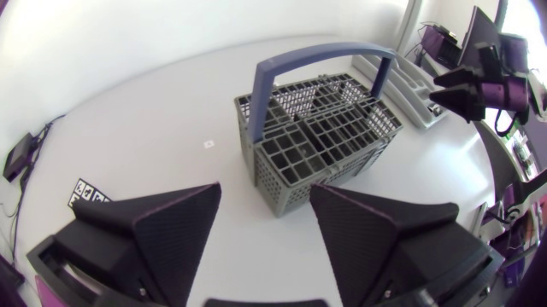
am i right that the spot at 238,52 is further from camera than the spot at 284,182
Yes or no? yes
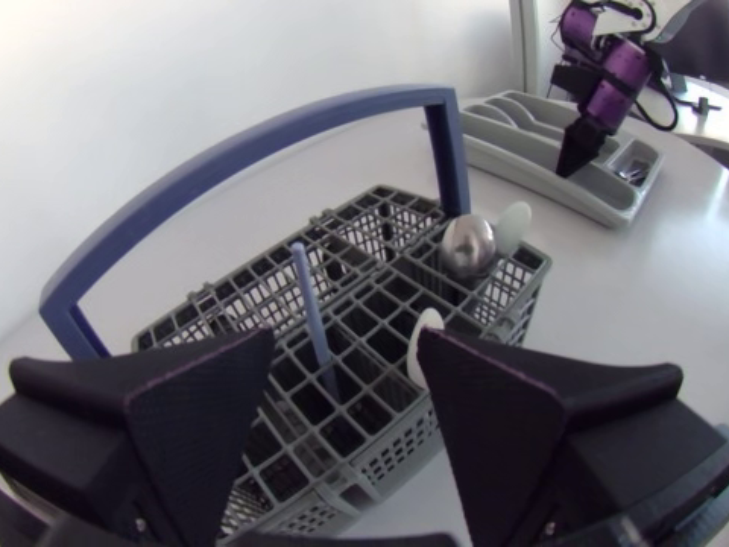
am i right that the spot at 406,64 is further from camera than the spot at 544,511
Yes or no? yes
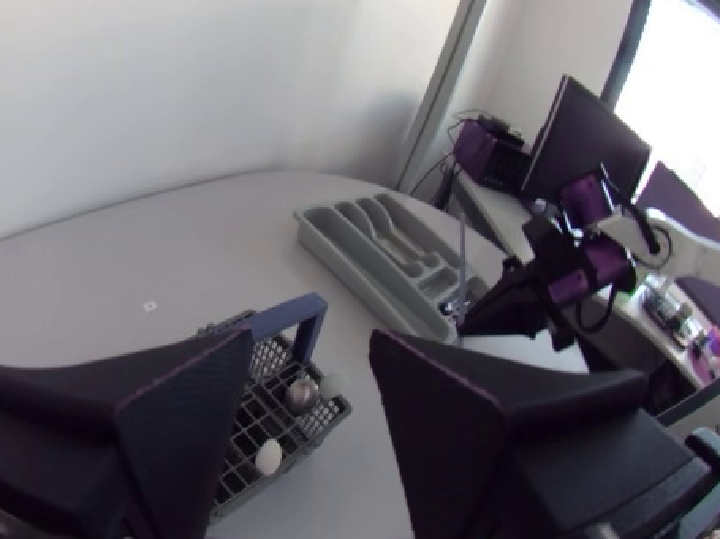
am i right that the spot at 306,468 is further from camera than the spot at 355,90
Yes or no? no
